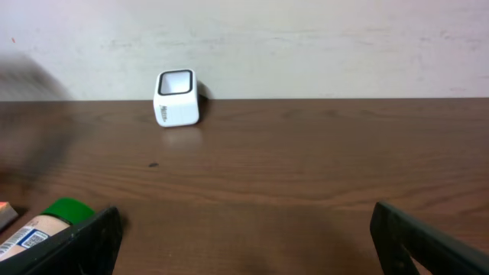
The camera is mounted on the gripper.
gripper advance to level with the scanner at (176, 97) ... 40.7 cm
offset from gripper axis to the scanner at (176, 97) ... left: 13.4 cm / down: 6.2 cm
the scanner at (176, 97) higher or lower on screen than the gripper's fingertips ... higher
